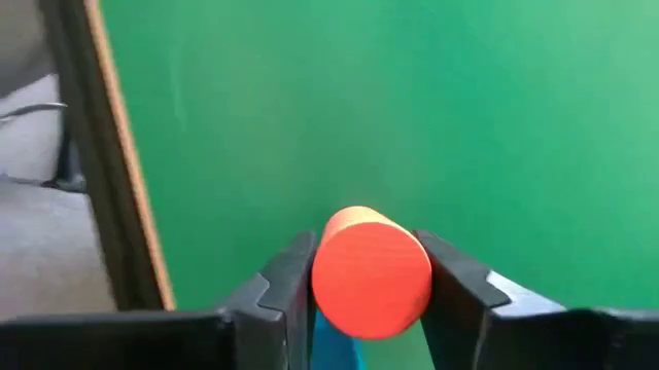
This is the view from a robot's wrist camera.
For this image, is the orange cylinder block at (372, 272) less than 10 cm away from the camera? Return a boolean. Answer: True
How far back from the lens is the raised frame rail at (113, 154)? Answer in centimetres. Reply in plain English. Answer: I'd estimate 14.7 cm.
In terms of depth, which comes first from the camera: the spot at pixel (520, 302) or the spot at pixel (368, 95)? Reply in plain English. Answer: It's the spot at pixel (520, 302).
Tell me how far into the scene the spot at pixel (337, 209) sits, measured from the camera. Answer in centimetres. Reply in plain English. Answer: 14.3 cm.
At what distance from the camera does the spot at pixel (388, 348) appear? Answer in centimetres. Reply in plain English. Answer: Roughly 14.1 cm.
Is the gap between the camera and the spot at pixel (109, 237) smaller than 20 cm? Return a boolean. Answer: True
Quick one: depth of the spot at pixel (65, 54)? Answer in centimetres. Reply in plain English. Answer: That's 14.8 cm.
